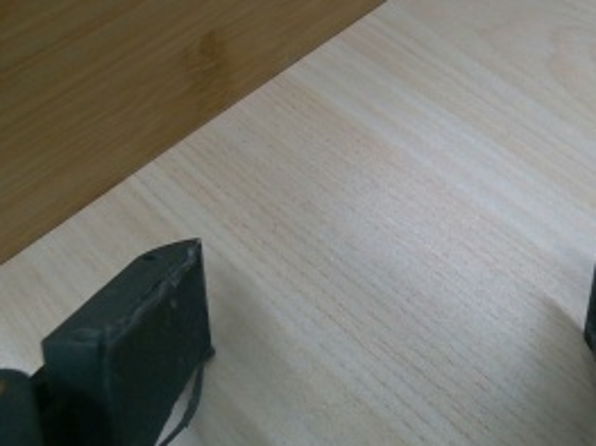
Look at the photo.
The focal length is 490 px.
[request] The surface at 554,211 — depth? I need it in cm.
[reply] 11.1 centimetres
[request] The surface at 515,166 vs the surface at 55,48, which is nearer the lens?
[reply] The surface at 55,48
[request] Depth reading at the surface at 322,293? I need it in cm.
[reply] 10.7 centimetres
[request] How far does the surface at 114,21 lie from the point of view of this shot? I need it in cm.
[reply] 10.1 centimetres
